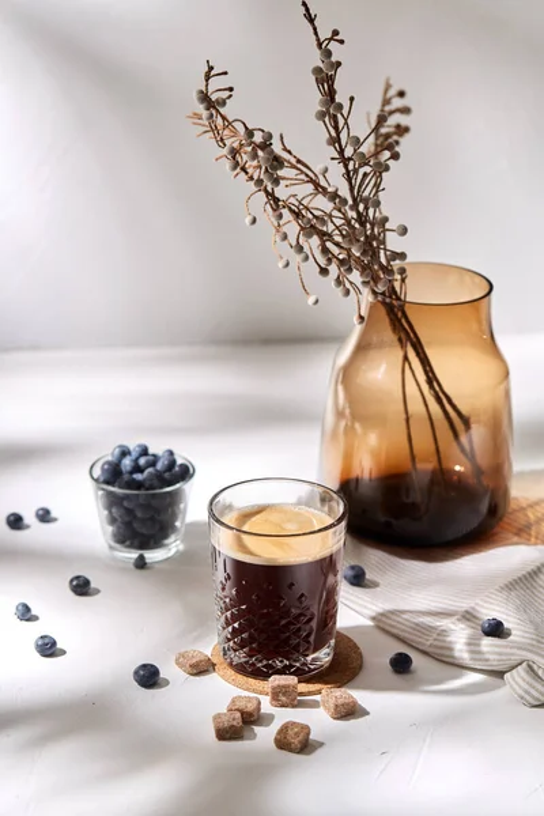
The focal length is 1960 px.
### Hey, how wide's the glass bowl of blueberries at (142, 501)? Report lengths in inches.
3.0in

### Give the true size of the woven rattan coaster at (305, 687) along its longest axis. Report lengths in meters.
0.084m

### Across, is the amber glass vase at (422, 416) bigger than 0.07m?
yep

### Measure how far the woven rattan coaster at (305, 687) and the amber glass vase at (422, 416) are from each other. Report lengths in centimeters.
21.1cm

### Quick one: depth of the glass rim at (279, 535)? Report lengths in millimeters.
1108mm

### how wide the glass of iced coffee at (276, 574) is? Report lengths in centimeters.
7.3cm

